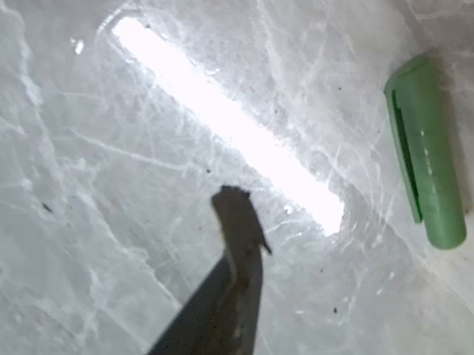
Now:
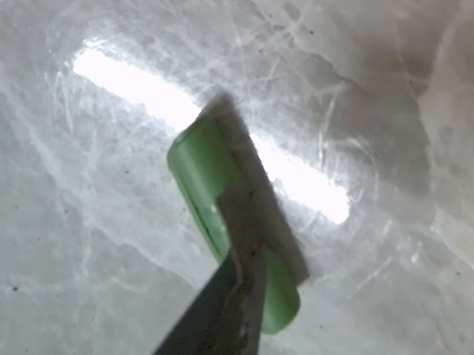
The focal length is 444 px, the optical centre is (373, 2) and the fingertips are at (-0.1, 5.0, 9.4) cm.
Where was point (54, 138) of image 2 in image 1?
[285, 47]
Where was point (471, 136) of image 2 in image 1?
out of view
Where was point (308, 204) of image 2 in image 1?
out of view
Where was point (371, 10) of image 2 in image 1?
out of view
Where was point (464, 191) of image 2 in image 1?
out of view
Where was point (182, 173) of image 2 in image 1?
[401, 101]
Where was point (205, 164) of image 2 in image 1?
[423, 98]
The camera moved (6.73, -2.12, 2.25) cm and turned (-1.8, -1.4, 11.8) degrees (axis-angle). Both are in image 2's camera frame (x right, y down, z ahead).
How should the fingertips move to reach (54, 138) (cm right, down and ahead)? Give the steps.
Same point in image 1: (285, 47)
Lens distortion: small
With the camera's turn undone = (285, 47) rotated by (1.8, 1.4, -11.8) degrees = (306, 49)
Parallax in x = 306 - 54 = 252 px
Pixels from centre = 306 - 373 = -67 px
Depth = (focal length * move right - pixels from centre * move ahead) / parallax = (444 * 6.73 - (-67) * 2.25) / 252 = (2988.12 - (-150.75)) / 252 = 3138.87 / 252 = 12.5 cm
Right of the camera ~ -9.0 cm
Down from the camera ~ 3.6 cm
From the fingertips = (right, down, depth) - fingertips = (-9.0, 3.6, 12.5) - (-0.1, 5.0, 9.4) = (-8.9, -1.4, 3.1) cm
Between the fingers? no
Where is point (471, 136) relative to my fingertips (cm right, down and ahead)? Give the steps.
Same point in image 1: out of view, so can't triangulate
Depth ~ 12.0 cm
Right of the camera ~ 2.6 cm
Down from the camera ~ 3.4 cm
From the fingertips = (right, down, depth) - fingertips = (2.6, 3.4, 12.0) - (-0.1, 5.0, 9.4) = (2.7, -1.6, 2.6) cm
Between the fingers? no
